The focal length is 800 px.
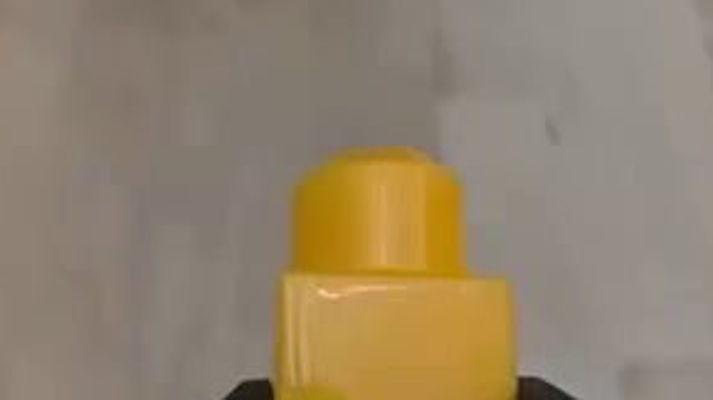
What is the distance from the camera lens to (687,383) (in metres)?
0.229

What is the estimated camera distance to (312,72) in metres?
0.299

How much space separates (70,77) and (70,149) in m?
0.034

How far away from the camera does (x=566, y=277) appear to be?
0.249m

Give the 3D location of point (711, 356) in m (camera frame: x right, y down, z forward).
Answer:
(0.103, 0.046, 0.233)

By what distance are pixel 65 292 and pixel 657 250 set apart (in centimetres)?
19.1

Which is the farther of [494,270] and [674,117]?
[674,117]

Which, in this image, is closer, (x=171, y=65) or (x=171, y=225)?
(x=171, y=225)

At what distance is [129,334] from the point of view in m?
0.248

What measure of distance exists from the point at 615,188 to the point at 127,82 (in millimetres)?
180

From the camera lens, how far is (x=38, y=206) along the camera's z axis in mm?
276

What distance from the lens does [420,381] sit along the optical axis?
0.098 meters

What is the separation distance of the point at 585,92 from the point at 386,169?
0.194m

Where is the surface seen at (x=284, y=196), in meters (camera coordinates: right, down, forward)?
(-0.025, -0.001, 0.271)

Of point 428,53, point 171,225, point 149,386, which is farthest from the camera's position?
point 428,53

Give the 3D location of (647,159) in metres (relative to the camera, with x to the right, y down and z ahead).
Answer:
(0.095, -0.013, 0.270)

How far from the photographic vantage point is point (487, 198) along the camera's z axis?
0.266m

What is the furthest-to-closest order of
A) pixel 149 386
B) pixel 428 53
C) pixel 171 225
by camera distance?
pixel 428 53, pixel 171 225, pixel 149 386

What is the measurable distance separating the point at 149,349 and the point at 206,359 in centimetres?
1.9

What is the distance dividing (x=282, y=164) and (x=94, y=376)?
95mm

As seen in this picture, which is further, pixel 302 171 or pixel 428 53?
pixel 428 53

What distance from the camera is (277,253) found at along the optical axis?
260mm

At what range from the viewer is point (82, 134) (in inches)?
11.46
